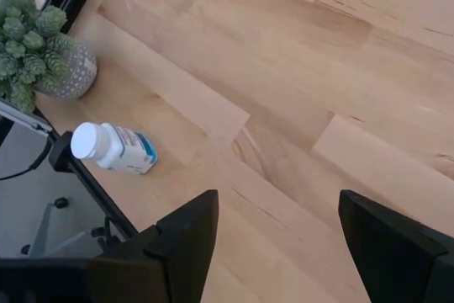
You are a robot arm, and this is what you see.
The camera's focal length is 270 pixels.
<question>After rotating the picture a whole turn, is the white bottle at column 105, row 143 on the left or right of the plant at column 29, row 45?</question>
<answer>right</answer>
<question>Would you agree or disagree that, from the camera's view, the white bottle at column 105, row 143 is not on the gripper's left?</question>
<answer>disagree</answer>
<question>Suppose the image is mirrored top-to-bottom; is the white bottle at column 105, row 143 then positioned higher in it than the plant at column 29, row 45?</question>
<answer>yes</answer>
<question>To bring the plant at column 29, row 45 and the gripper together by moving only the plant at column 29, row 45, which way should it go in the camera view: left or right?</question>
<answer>right</answer>
